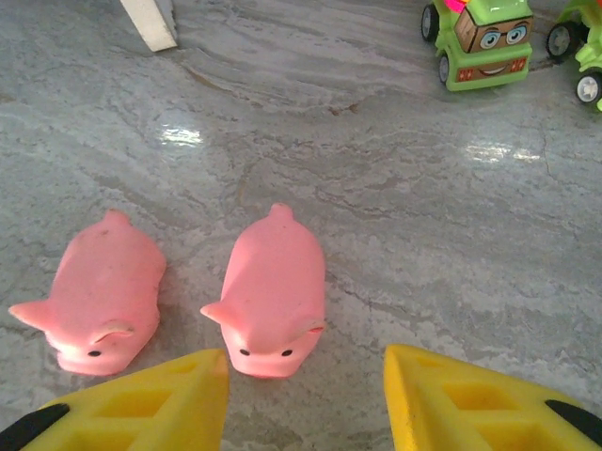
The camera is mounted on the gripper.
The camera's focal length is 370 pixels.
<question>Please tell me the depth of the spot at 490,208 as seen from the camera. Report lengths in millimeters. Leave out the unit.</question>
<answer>130</answer>
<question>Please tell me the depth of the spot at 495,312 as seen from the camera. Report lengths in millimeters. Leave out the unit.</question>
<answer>119</answer>
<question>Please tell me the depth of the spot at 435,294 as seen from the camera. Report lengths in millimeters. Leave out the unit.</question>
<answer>122</answer>
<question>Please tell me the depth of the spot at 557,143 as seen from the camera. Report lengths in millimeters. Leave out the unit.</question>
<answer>136</answer>
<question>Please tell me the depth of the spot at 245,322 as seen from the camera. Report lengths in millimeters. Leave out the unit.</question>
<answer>97</answer>
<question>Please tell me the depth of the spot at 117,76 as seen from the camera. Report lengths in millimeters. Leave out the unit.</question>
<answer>157</answer>
